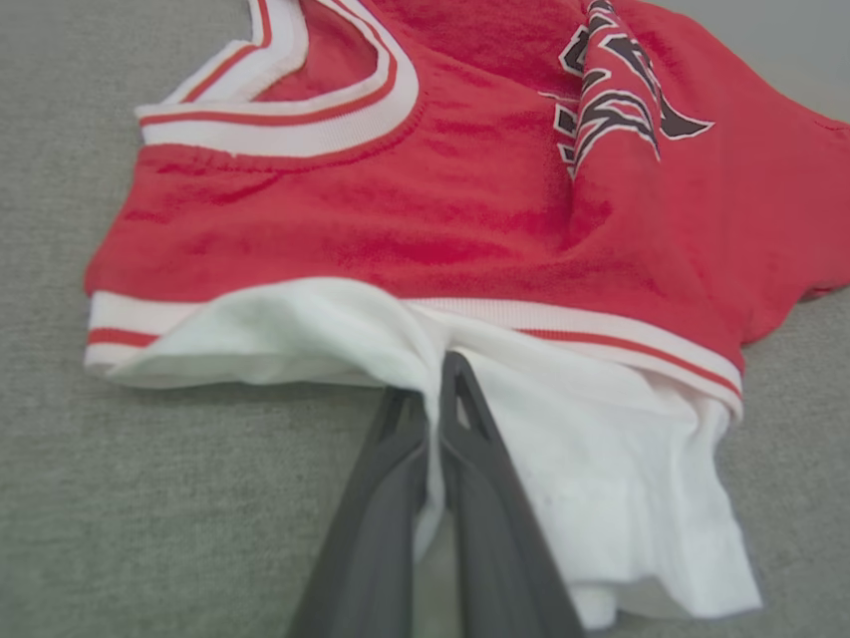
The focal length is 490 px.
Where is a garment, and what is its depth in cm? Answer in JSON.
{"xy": [497, 175], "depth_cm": 17.2}
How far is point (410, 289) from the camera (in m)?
0.13
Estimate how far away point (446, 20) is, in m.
0.21
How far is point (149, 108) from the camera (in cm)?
14.8
